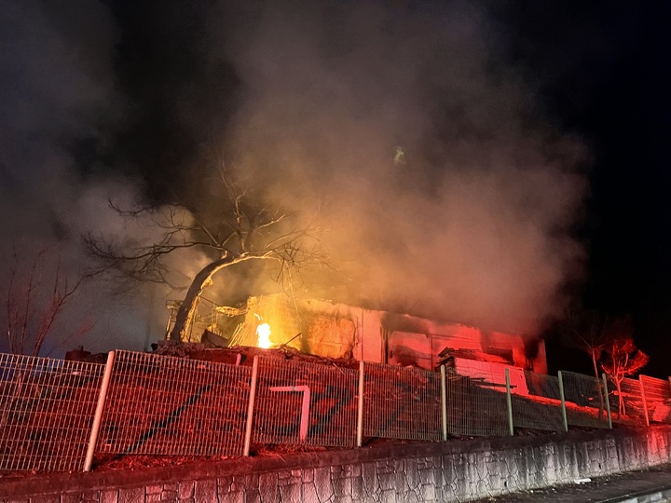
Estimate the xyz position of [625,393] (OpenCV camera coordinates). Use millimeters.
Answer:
(8334, 4080, 12523)

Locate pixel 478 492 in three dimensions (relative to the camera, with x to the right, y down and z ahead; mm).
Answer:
(2329, 3922, 7102)

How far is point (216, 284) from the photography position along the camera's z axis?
915 inches

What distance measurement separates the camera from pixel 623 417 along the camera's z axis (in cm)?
1216

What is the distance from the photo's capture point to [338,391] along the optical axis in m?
6.73

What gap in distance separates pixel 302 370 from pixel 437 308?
1651 centimetres

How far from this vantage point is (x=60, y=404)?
4.77 m

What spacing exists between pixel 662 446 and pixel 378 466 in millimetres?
9767

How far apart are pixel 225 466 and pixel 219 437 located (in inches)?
18.7

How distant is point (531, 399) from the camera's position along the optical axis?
10000 mm

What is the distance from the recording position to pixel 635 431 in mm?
10750

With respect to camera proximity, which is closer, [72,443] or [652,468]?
[72,443]

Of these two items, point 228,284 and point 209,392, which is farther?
point 228,284

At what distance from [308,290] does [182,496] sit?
1555cm

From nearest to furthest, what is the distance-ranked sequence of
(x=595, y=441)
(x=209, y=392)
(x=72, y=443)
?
(x=72, y=443) → (x=209, y=392) → (x=595, y=441)

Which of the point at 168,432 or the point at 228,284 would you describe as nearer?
the point at 168,432

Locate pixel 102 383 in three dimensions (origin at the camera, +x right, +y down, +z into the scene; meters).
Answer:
(-2.50, 1.42, 4.69)

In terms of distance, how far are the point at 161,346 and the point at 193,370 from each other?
5999mm

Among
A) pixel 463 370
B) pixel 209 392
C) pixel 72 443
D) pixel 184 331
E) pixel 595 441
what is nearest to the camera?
pixel 72 443

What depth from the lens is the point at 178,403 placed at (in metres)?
5.38

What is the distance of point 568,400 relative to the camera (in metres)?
10.2

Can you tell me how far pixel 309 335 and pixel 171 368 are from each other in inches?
564

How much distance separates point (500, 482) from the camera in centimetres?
747
